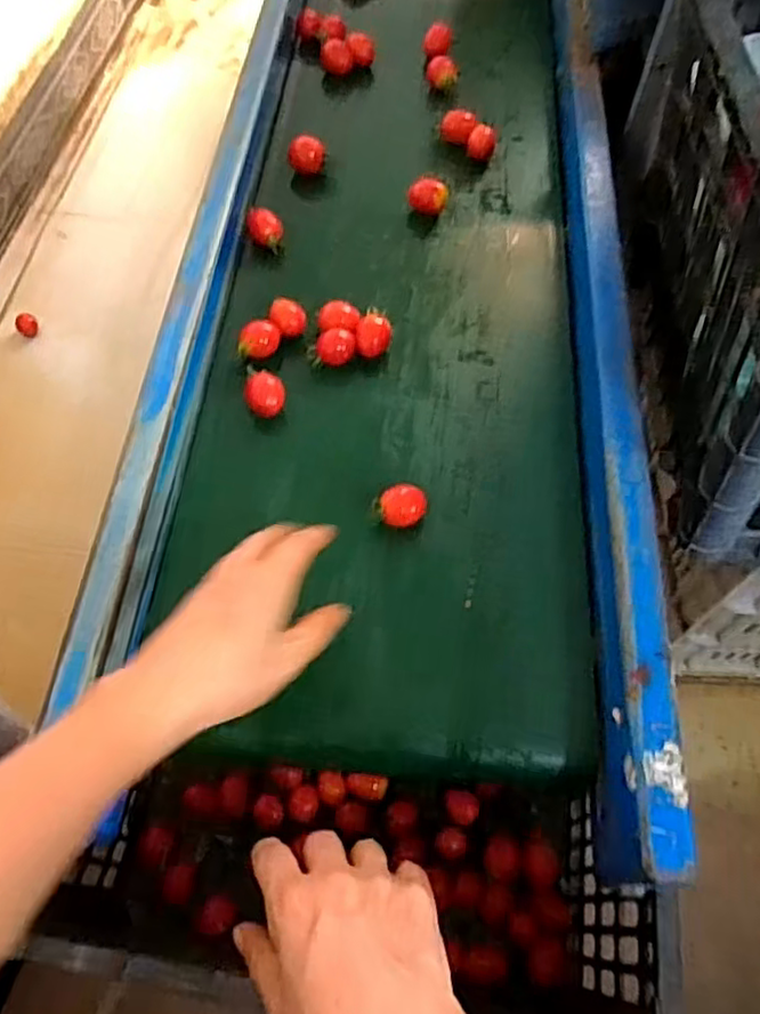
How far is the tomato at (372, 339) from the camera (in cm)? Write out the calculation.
Endpoints: (374, 312), (374, 360)
Actual span ≈ 4.1 cm
Span in the image = 360 - 312 = 48 px
Focal length ≈ 720 px
Distance from the camera = focal length × actual span / span in the image = 720 × 4.1 / 48 = 61.5 cm
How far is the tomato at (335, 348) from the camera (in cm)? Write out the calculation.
Endpoints: (335, 328), (335, 368)
Actual span ≈ 3.4 cm
Span in the image = 368 - 328 = 40 px
Distance from the camera = focal length × actual span / span in the image = 720 × 3.4 / 40 = 61.2 cm
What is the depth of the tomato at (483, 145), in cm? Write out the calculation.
Endpoints: (481, 122), (481, 163)
Actual span ≈ 4.2 cm
Span in the image = 163 - 122 = 41 px
Distance from the camera = focal length × actual span / span in the image = 720 × 4.2 / 41 = 73.8 cm
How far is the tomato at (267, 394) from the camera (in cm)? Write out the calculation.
Endpoints: (264, 369), (264, 420)
Actual span ≈ 4.2 cm
Span in the image = 420 - 369 = 51 px
Distance from the camera = focal length × actual span / span in the image = 720 × 4.2 / 51 = 59.3 cm
